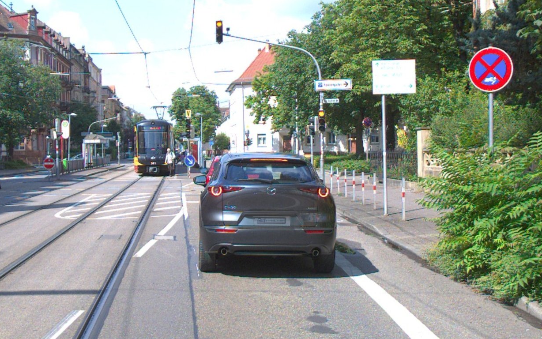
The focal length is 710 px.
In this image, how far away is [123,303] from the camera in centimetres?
719

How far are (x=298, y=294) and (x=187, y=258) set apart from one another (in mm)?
3024

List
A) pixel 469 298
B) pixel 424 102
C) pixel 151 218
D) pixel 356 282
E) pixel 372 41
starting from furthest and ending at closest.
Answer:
pixel 372 41 → pixel 424 102 → pixel 151 218 → pixel 356 282 → pixel 469 298

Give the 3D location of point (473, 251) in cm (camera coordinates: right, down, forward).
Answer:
(247, 96, 886)

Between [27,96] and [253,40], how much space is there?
48628mm

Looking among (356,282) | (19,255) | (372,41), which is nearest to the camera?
(356,282)

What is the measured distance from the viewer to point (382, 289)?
845 centimetres

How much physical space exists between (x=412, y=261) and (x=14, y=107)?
6302 centimetres

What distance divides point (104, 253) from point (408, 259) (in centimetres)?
467

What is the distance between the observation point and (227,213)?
8786mm

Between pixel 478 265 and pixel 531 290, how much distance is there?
106 cm

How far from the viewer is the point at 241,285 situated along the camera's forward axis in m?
8.39

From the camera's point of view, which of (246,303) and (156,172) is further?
(156,172)

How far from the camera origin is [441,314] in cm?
717

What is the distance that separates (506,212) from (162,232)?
7.16 meters

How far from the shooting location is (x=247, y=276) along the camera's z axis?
356 inches

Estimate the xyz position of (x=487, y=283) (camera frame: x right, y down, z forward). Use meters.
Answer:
(2.51, 1.26, 8.44)

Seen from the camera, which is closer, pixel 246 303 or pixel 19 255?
pixel 246 303

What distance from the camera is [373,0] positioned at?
35.3 metres

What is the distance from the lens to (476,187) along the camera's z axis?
9.11 metres

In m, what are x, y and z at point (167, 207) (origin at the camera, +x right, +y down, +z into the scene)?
(-2.91, 1.01, 19.84)

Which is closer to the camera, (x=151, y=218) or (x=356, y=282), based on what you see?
(x=356, y=282)

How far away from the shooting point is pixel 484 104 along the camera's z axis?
67.5ft
